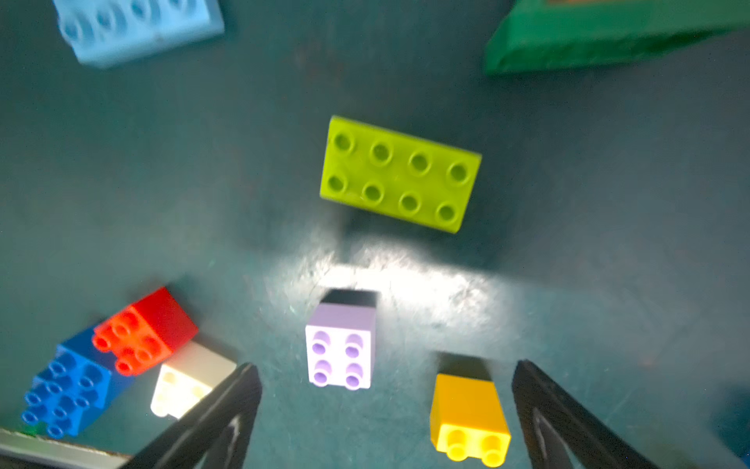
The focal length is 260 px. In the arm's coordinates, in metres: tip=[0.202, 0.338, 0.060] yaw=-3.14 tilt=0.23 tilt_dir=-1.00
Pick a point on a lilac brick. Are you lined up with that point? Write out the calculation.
Lilac brick: pixel (340, 345)
Where the gripper would land: (392, 305)
Offset right in the image ≈ -0.024 m
Offset up in the image ≈ -0.011 m
Image right, in the arm's axes = (cos(yaw), sin(yaw)) = (cos(-3.14), sin(-3.14)) = (-1.000, -0.002)
Image up, in the arm's axes = (-sin(yaw), cos(yaw)) = (0.002, -1.000)
Move = offset right × image right + offset up × image up = -0.024 × (-1.000, -0.002) + (-0.011) × (0.002, -1.000) = (0.024, 0.011) m
Target = tip + move = (0.202, 0.338) + (0.024, 0.011) = (0.226, 0.349) m
Length of the move = √(0.024² + 0.011²) = 0.026 m
Lined up (within 0.02 m)? 0.026 ≥ 0.02, so no
